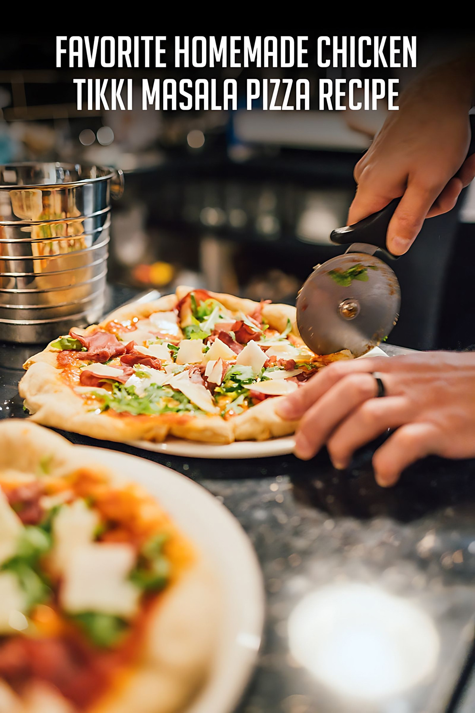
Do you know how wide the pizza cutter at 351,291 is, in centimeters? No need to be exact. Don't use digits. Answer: nine centimetres
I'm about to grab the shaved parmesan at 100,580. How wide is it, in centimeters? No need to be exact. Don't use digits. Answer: four centimetres
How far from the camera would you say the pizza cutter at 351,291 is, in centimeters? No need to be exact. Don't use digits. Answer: seventy-seven centimetres
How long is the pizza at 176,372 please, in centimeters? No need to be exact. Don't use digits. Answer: thirty centimetres
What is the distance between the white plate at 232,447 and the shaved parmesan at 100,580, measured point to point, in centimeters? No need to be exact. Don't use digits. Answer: twenty centimetres
